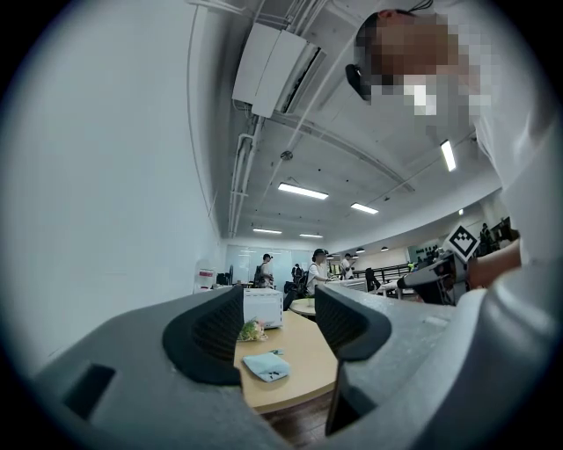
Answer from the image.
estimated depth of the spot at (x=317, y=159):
3.0m
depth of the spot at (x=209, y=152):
1.7m
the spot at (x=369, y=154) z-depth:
2.5m
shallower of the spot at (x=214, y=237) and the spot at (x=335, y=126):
the spot at (x=335, y=126)
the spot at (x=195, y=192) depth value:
1.4m
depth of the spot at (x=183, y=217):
1.1m
